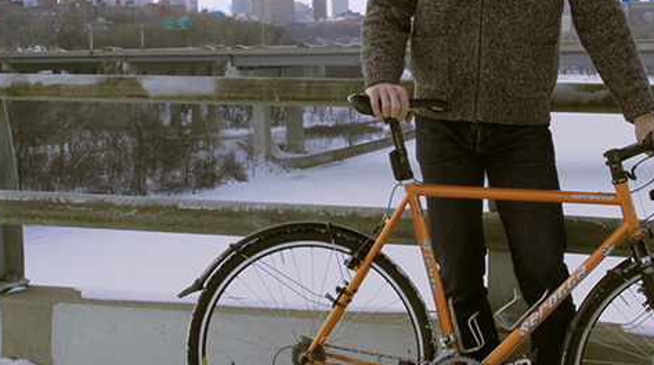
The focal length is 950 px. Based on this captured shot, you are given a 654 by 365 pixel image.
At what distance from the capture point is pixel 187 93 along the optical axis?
3455mm

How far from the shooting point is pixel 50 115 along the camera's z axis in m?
45.4

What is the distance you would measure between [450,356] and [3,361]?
174 cm

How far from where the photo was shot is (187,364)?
3301 millimetres

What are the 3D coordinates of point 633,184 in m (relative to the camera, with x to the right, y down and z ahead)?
(0.97, 0.01, 2.94)

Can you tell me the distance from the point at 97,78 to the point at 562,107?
1.68 metres

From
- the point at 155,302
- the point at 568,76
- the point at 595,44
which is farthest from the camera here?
the point at 568,76

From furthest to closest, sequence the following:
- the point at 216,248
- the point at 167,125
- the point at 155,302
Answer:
the point at 167,125, the point at 216,248, the point at 155,302

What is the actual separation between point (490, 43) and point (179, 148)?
160 ft

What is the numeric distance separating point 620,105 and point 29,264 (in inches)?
1378

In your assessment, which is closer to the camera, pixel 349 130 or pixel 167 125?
pixel 167 125

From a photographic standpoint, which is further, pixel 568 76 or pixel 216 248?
pixel 568 76

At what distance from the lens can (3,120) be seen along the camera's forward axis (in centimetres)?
373

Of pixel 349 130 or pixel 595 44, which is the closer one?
pixel 595 44

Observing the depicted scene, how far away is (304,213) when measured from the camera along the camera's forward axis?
3.28 m

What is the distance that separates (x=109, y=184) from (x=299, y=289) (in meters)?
43.8

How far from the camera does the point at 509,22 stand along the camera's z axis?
9.24 ft

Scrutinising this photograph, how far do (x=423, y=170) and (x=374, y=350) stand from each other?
0.67 m

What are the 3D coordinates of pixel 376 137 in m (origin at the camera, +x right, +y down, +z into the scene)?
(3.88, -3.48, 72.85)

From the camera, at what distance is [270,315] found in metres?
3.29

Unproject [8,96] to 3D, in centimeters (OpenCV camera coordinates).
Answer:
(-119, -33, 364)

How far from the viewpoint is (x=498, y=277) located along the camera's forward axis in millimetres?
3179

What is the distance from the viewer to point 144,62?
248 feet
